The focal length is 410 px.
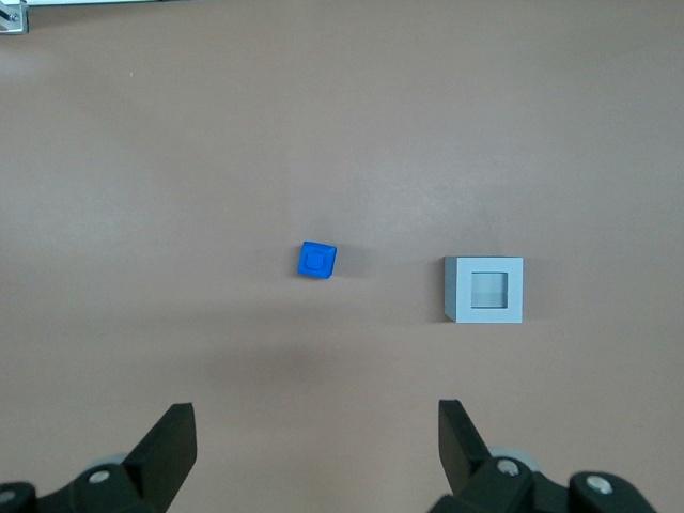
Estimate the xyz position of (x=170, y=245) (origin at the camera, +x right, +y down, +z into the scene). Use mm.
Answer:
(-281, -19, 655)

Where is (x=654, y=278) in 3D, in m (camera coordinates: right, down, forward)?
(0.480, 0.033, 0.636)

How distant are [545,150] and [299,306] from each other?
453 millimetres

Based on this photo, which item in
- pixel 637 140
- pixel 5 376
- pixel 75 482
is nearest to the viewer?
pixel 75 482

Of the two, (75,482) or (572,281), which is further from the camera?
(572,281)

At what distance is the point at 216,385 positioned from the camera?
2.169 feet

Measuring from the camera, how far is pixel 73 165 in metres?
0.65

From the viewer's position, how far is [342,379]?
2.150 feet

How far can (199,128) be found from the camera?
2.122 feet

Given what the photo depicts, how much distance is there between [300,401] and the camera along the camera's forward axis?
2.160 ft

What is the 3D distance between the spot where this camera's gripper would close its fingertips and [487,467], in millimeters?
72

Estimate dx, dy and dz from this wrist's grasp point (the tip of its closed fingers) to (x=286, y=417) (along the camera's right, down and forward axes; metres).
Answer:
(-0.086, 0.204, 0.505)

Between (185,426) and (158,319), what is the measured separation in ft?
1.92

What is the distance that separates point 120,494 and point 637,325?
74.7 centimetres

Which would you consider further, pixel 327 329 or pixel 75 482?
pixel 327 329

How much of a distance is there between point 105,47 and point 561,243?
781 millimetres

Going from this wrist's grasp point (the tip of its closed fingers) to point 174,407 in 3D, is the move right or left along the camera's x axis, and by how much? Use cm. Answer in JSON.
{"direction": "left", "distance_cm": 5.4}

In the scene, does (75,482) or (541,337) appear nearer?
(75,482)

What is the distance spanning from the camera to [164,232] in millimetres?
655

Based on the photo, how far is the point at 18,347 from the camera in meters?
0.67

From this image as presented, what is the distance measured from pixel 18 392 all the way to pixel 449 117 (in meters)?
0.83

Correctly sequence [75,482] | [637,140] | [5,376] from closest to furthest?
[75,482]
[637,140]
[5,376]

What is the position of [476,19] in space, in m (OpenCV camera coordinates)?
(0.199, -0.366, 0.629)

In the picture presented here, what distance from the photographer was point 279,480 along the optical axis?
2.178ft

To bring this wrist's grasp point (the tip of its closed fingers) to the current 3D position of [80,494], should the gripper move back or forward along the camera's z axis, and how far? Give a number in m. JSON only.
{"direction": "back", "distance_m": 0.063}

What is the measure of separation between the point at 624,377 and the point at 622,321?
0.296ft

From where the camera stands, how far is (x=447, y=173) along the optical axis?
0.64 m
